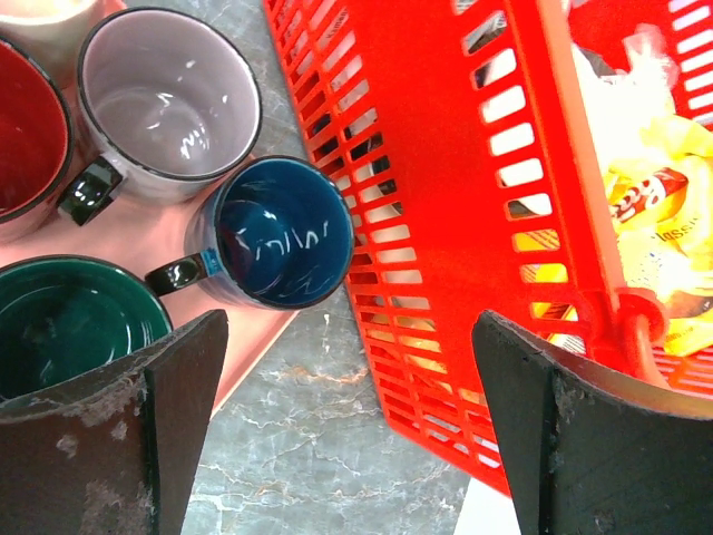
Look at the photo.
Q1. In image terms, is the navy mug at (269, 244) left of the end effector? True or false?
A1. True.

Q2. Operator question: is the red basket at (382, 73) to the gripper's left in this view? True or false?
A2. False.

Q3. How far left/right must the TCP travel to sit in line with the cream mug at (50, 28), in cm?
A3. Left by 13.1 cm.

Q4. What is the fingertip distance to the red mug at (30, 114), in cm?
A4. About 20.0 cm.

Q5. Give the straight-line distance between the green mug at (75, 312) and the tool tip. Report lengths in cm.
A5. About 18.7 cm.

